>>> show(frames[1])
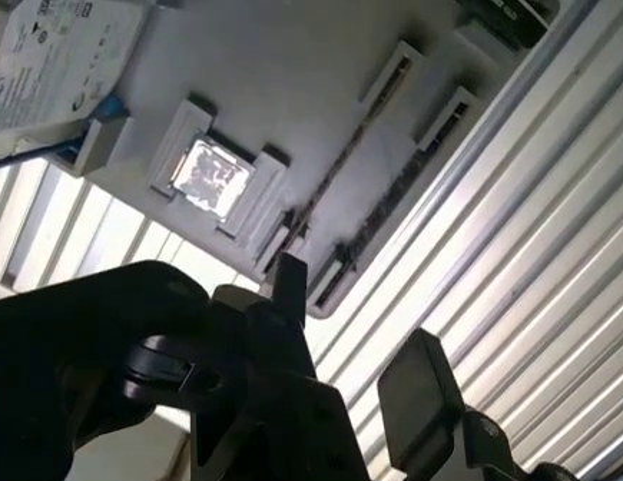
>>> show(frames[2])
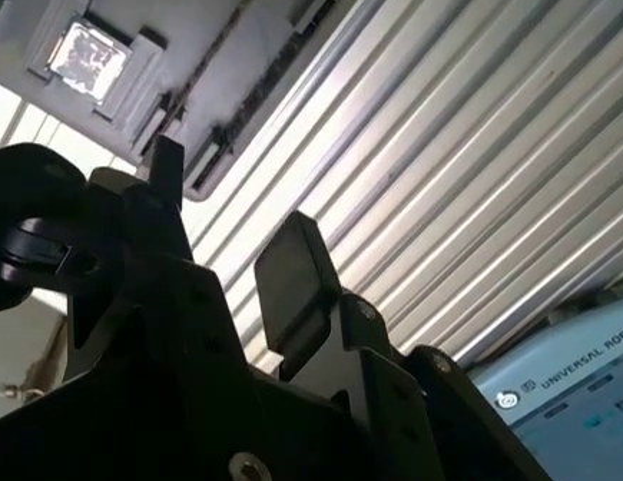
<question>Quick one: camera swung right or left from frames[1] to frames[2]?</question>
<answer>Right</answer>
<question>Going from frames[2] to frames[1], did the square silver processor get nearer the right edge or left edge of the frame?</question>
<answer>Right edge</answer>
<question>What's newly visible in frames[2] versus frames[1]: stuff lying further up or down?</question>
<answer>Down</answer>
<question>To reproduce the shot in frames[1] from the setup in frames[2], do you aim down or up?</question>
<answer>Up</answer>
